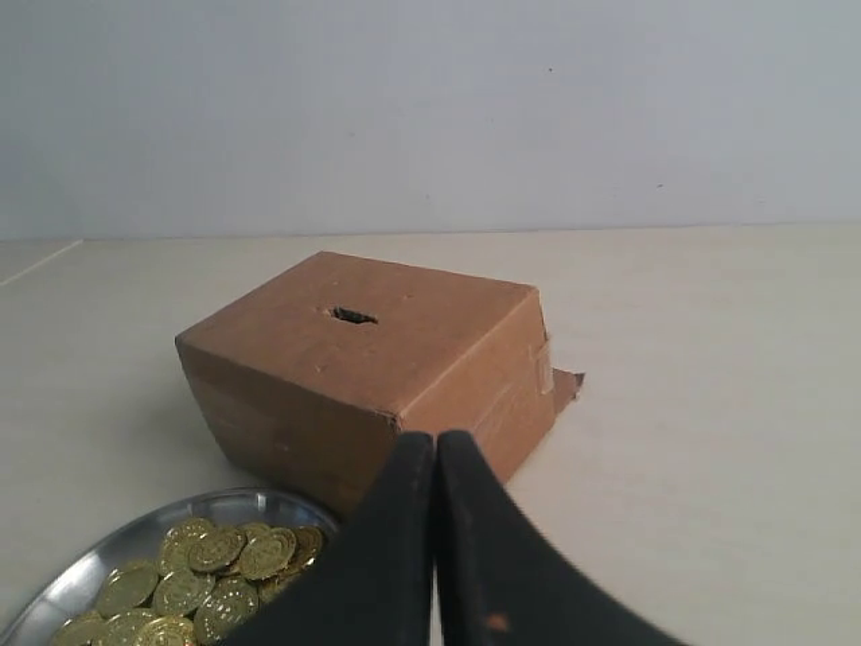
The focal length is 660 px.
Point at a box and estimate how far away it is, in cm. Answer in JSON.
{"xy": [351, 350], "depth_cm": 36.3}
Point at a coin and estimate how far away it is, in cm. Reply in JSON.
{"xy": [129, 584], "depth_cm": 38.4}
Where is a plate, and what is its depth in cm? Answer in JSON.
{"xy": [70, 595], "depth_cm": 38.5}
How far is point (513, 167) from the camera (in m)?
0.682
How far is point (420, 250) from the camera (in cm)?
72.8
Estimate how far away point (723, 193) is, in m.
0.618
